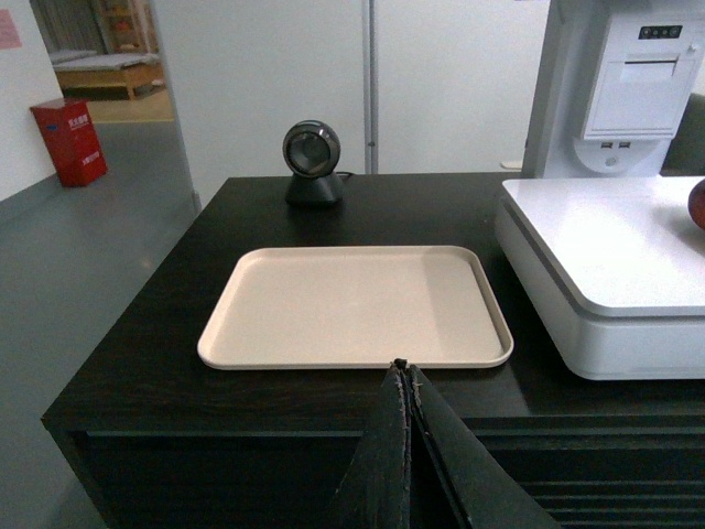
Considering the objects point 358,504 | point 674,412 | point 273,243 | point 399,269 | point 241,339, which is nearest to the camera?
point 358,504

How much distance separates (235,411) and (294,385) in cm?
5.5

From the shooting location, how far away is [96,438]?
389 millimetres

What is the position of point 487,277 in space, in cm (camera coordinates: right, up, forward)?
(14.9, -0.3, 53.4)

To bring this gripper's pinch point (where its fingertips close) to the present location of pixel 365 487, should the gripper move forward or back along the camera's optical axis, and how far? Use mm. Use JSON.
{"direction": "back", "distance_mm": 35}

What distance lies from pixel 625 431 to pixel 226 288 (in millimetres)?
415

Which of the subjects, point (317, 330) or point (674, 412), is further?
point (317, 330)

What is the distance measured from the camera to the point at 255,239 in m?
0.642

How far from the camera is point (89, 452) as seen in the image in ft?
1.297

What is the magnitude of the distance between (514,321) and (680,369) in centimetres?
14.5

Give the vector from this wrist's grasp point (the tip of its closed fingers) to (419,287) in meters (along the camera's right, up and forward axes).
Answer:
(0.057, 0.008, 0.420)

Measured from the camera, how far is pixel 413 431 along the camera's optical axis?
82mm

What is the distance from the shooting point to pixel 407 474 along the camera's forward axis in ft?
0.239

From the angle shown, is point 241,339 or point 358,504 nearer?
point 358,504

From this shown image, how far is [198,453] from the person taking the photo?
39.3cm

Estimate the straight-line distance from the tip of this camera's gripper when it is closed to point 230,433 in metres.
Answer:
0.326

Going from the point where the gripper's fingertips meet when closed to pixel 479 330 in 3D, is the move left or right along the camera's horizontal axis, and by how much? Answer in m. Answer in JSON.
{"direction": "right", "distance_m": 0.109}

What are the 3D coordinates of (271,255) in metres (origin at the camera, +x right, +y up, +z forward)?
(-0.121, 0.026, 0.589)

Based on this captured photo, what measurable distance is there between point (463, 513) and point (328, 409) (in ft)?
1.071

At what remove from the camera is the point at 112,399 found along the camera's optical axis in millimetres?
391

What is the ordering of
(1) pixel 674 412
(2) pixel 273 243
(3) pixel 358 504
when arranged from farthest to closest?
(2) pixel 273 243, (1) pixel 674 412, (3) pixel 358 504

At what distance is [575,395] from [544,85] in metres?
0.453

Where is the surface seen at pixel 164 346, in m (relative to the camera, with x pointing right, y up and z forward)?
(-0.201, -0.073, 0.449)

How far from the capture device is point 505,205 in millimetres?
549

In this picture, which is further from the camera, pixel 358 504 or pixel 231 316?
pixel 231 316

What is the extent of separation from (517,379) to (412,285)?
0.172 metres

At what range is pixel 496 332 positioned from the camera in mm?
444
